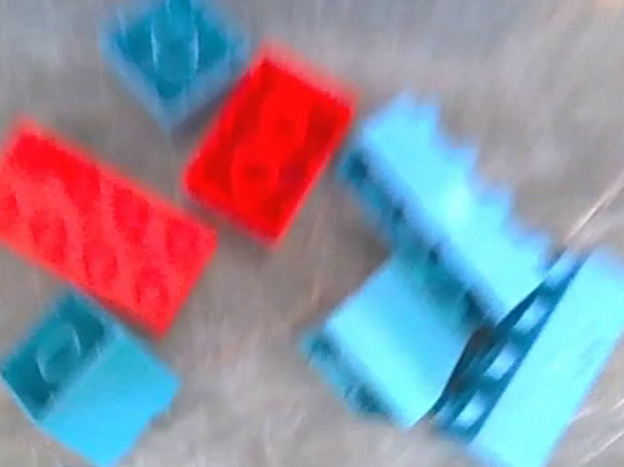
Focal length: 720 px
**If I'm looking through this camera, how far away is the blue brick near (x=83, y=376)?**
That's 179 millimetres.

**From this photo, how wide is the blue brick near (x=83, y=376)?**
41 millimetres or so.

